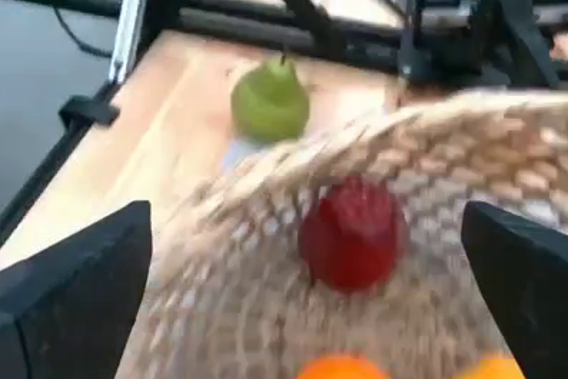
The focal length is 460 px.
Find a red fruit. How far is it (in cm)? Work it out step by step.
Location: (351, 233)
Endpoints: (332, 288), (371, 184)
Apparent span = √((371 - 332)² + (288 - 184)²) = 111 px
Actual span ≈ 8.0 cm
Depth = focal length × actual span / apparent span = 460 × 8.0 / 111 = 33.2 cm
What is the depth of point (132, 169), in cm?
44.2
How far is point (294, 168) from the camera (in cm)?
16.8
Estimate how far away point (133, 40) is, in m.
0.528
